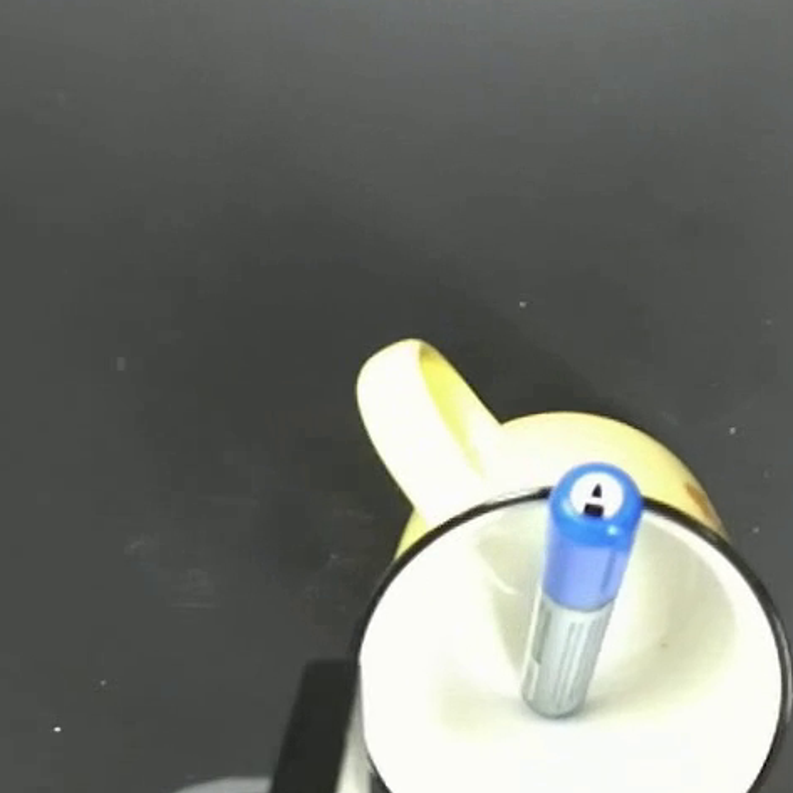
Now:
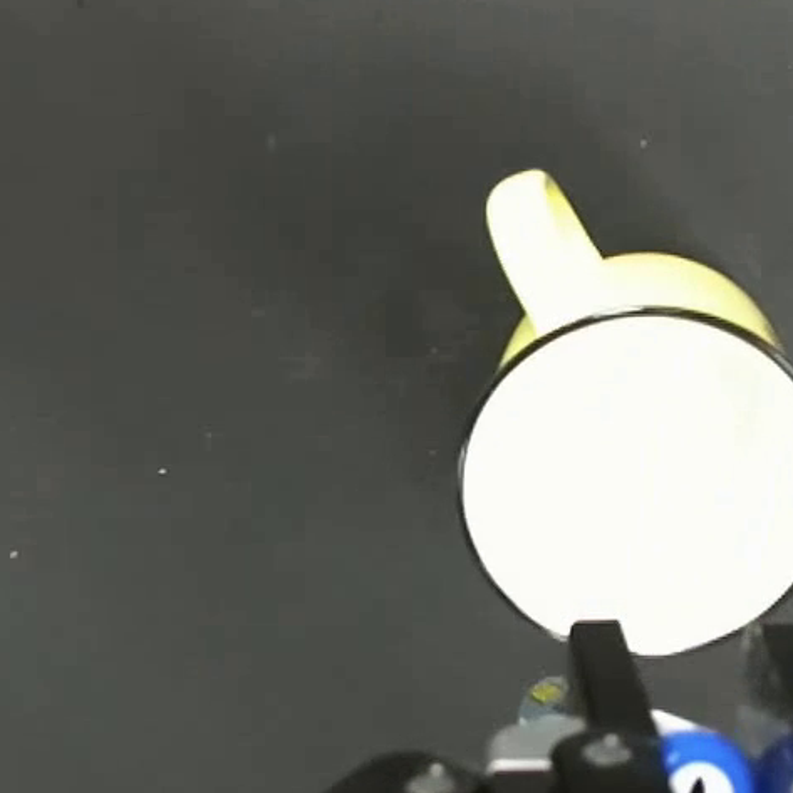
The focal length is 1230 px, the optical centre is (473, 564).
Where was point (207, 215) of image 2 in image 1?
[62, 444]
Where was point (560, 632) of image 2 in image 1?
out of view
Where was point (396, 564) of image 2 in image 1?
hidden
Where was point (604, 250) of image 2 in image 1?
[500, 414]
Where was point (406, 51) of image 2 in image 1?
[250, 242]
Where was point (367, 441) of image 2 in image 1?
[276, 661]
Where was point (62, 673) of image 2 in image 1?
out of view
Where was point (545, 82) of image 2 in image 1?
[405, 254]
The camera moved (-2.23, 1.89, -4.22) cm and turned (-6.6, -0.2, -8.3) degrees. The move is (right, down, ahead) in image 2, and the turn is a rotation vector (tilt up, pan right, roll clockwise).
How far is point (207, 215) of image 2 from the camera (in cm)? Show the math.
Match in image 1: (62, 444)
Lens distortion: small
Without the rotation = (62, 444) rotated by (6.6, 0.2, 8.3) degrees = (91, 240)
Shift in x = 91 - 207 = -116 px
Pixels from centre = 91 - 473 = -382 px
Depth = (focal length · move right - pixels from centre · move ahead) / shift = (1230 · (-2.23) - (-382) · (-4.22)) / (-116) = (-2742.9 - 1612.04) / (-116) = -4354.94 / (-116) = 37.5 cm
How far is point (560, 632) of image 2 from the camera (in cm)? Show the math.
Match in image 1: out of view, so can't triangulate
Depth by eye ≈ 32.8 cm
